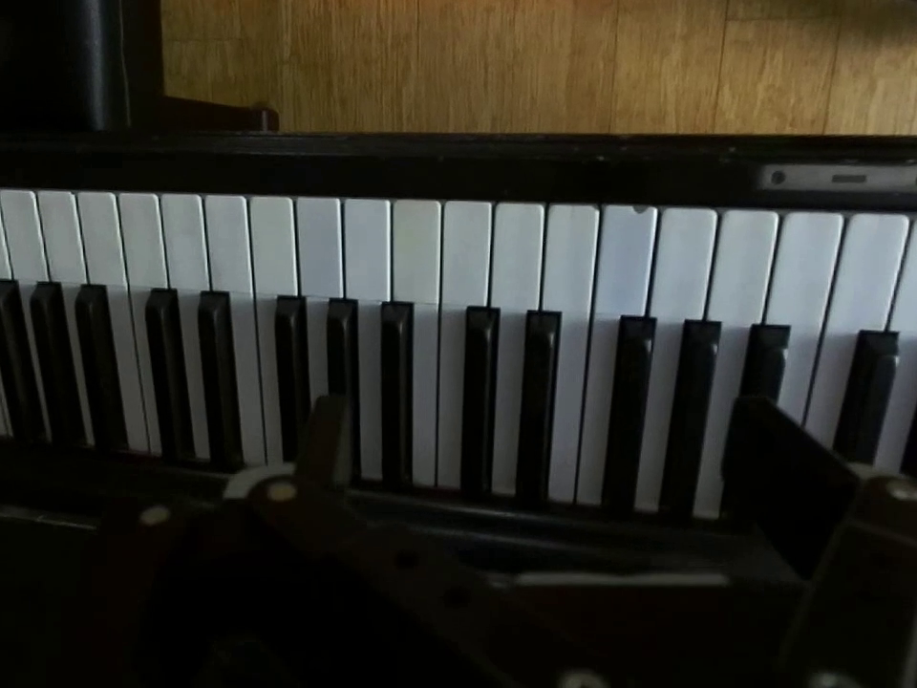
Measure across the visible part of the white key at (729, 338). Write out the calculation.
Real size ≈ 14.2 cm
Opposite edges: (700, 516), (751, 211)
Size in pixels = sqrt((751 - 700)^2 + (516 - 211)^2) = 309 px
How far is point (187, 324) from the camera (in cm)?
36.3
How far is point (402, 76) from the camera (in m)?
1.010
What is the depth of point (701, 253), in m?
0.298
